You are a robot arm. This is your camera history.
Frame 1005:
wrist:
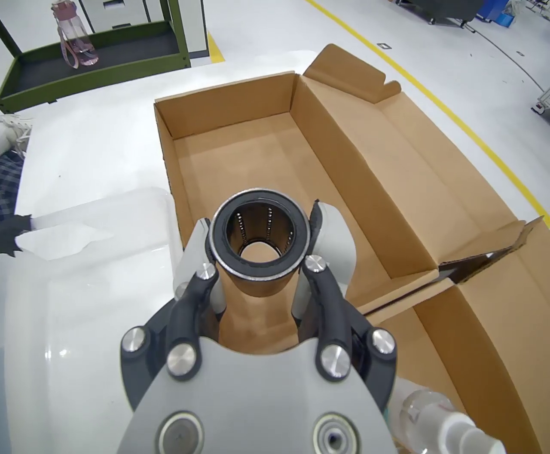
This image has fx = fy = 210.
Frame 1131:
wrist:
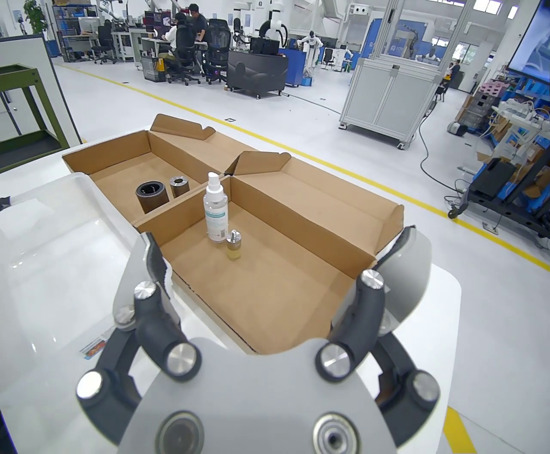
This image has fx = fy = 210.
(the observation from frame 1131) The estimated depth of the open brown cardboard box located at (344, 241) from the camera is 345 millimetres.
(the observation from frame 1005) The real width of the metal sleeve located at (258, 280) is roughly 50 millimetres.
